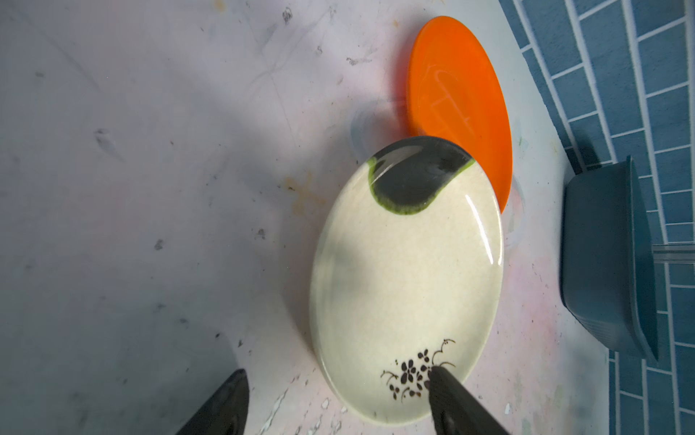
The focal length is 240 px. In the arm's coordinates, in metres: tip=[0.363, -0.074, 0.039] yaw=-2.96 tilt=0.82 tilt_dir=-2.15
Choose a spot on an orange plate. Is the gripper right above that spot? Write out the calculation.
Orange plate: at (457, 109)
Spot straight below the gripper: (300, 357)
Error right in the picture ≈ 0.140 m
Error up in the picture ≈ 0.162 m
Picture right, in the arm's axes = (cos(yaw), sin(yaw)) = (cos(-2.96), sin(-2.96)) = (-0.984, -0.181)
Picture up, in the arm's axes = (-sin(yaw), cos(yaw)) = (0.181, -0.984)
Move = error right × picture right + error up × picture up = 0.140 × (-0.984, -0.181) + 0.162 × (0.181, -0.984) = (-0.108, -0.185) m
Target = tip + move = (0.363, -0.074) + (-0.108, -0.185) = (0.255, -0.259) m
Length of the move = √((-0.108)² + (-0.185)²) = 0.214 m
Lined up (within 0.02 m)? 0.214 ≥ 0.02, so no
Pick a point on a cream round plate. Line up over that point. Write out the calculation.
Cream round plate: at (406, 278)
Spot straight below the gripper: (300, 357)
Error right in the picture ≈ 0.069 m
Error up in the picture ≈ 0.032 m
Picture right, in the arm's axes = (cos(yaw), sin(yaw)) = (cos(-2.96), sin(-2.96)) = (-0.984, -0.181)
Picture up, in the arm's axes = (-sin(yaw), cos(yaw)) = (0.181, -0.984)
Move = error right × picture right + error up × picture up = 0.069 × (-0.984, -0.181) + 0.032 × (0.181, -0.984) = (-0.062, -0.044) m
Target = tip + move = (0.363, -0.074) + (-0.062, -0.044) = (0.301, -0.118) m
Length of the move = √((-0.062)² + (-0.044)²) = 0.076 m
Already lined up (within 0.02 m)? 0.076 ≥ 0.02, so no
